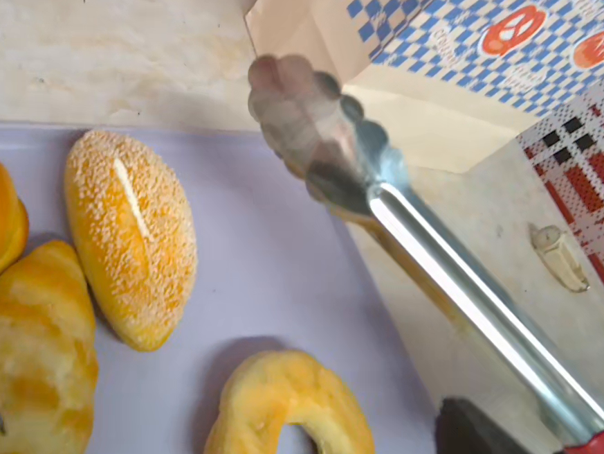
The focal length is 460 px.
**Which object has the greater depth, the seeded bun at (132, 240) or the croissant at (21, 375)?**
The seeded bun is the farther one.

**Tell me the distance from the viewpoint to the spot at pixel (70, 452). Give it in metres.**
0.169 metres or so.

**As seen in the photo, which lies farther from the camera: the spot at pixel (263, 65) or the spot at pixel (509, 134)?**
The spot at pixel (509, 134), I'd say.

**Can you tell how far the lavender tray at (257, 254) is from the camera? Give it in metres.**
The lavender tray at (257, 254) sits about 0.322 metres away.

